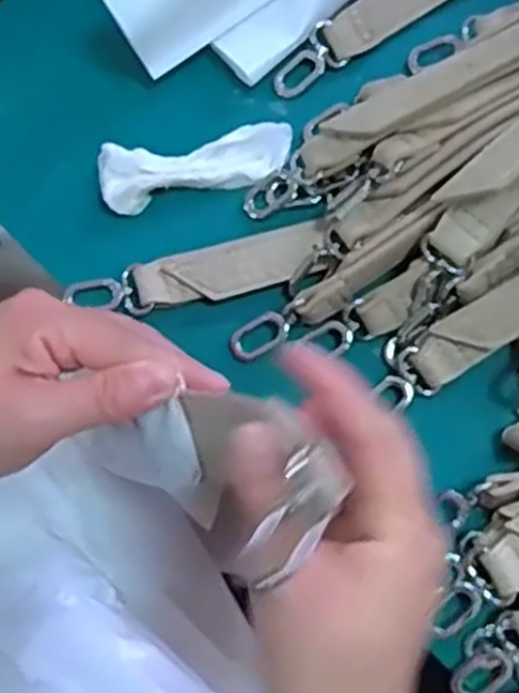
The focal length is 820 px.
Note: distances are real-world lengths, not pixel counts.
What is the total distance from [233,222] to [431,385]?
0.128 m

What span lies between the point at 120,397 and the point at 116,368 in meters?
0.011

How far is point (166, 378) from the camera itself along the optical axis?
313 mm

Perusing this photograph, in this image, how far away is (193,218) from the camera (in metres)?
0.418

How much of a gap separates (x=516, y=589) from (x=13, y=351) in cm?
23.1

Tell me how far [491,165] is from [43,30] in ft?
0.825

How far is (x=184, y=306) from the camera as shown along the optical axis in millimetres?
399

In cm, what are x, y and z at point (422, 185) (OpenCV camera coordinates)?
(7.5, -7.4, 37.2)

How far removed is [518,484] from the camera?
0.366 m

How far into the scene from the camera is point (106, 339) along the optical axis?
1.042ft

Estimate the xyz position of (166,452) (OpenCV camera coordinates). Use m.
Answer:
(-0.037, 0.041, 0.326)

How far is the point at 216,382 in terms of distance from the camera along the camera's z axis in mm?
320

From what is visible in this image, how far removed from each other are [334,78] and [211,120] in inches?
2.70

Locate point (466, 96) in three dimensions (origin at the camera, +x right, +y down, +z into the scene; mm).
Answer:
(95, -115, 370)

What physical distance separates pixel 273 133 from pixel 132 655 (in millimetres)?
264

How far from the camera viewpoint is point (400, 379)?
0.391 meters

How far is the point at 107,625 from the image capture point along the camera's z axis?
1.358ft

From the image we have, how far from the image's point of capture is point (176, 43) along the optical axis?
0.405 m
